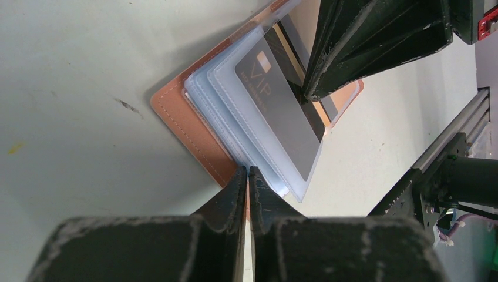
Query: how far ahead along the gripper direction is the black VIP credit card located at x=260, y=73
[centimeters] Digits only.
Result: 4
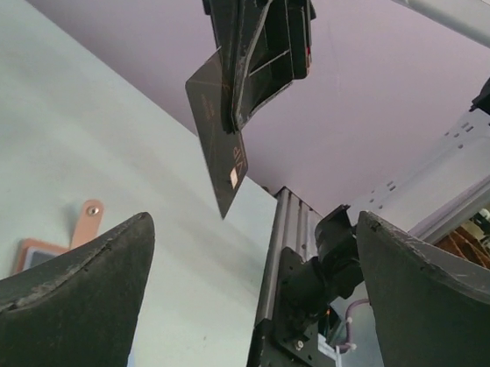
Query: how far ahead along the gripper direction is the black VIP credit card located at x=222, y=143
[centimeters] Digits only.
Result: 7
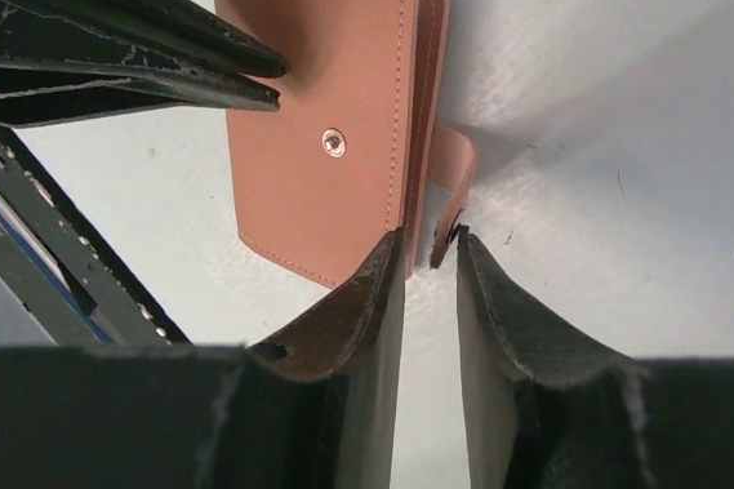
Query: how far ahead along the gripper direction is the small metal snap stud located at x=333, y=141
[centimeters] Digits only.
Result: 3
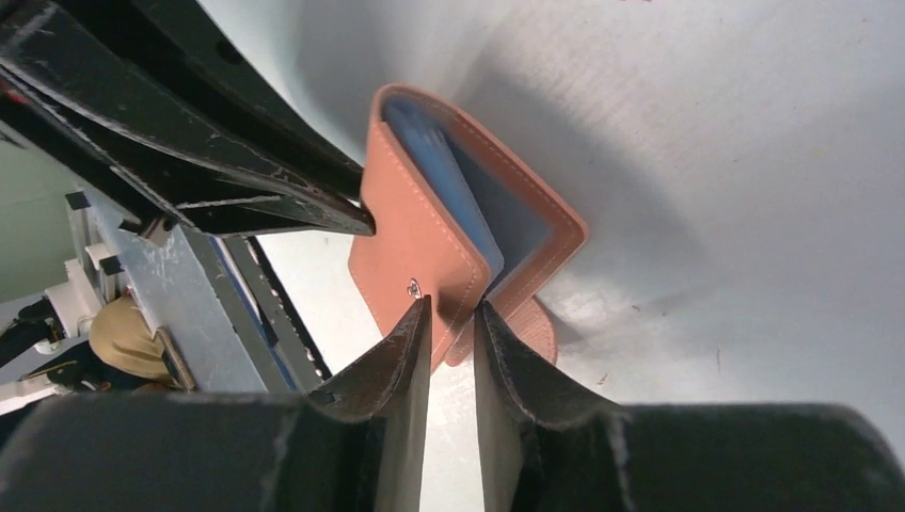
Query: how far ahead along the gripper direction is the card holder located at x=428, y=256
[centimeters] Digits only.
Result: 1
